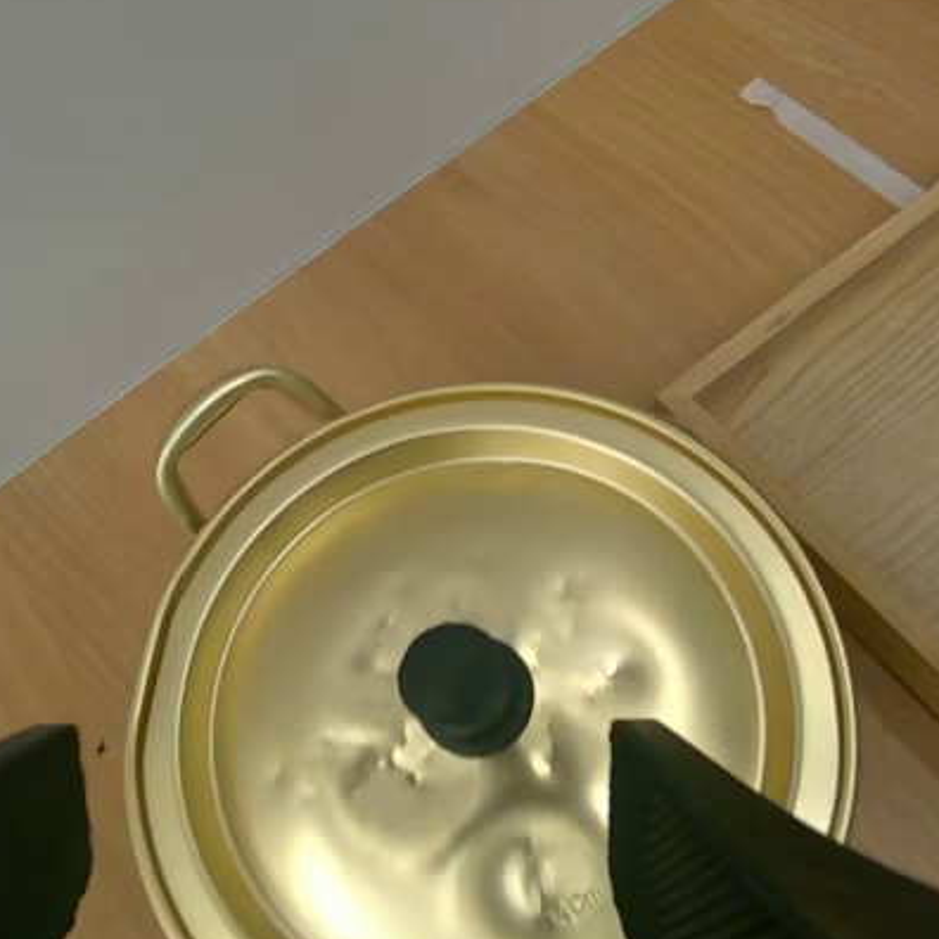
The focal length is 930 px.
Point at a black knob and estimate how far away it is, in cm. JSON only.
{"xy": [465, 681], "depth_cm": 19.1}
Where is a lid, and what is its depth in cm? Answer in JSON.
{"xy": [518, 575], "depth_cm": 22.7}
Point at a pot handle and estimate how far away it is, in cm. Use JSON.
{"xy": [224, 397], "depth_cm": 24.4}
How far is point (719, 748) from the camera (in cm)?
20.5
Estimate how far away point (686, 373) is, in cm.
29.4
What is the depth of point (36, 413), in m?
0.344
